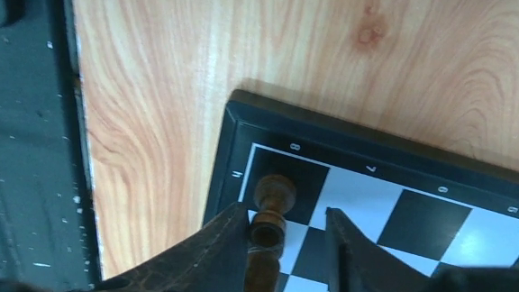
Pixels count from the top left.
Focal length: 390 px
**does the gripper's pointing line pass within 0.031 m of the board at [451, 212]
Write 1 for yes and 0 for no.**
0

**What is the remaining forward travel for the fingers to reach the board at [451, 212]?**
Close to 0.009 m.

